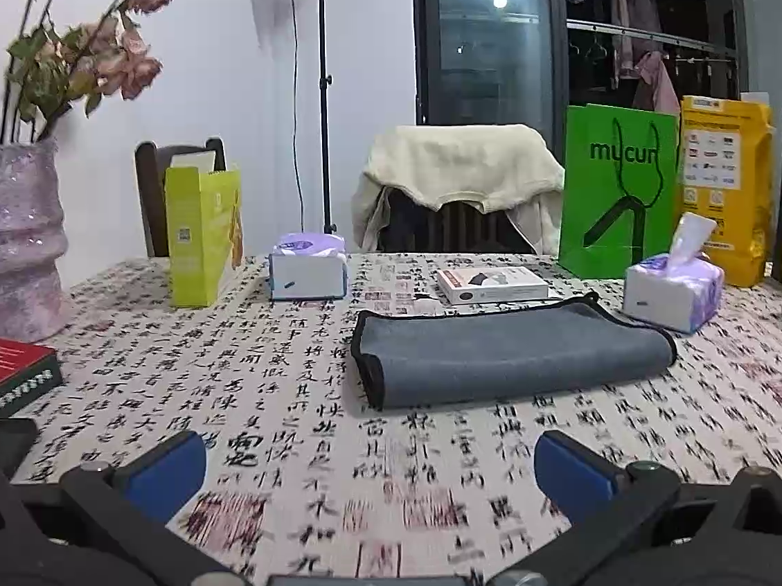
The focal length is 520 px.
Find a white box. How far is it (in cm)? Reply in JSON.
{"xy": [464, 285], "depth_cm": 66.0}
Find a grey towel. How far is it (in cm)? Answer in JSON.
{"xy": [568, 344], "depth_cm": 45.8}
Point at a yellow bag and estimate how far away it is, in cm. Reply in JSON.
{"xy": [726, 135], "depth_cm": 66.2}
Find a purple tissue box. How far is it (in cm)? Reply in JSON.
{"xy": [679, 300], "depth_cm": 53.0}
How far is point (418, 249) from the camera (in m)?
1.655
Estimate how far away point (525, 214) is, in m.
1.596
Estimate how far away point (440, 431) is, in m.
0.375
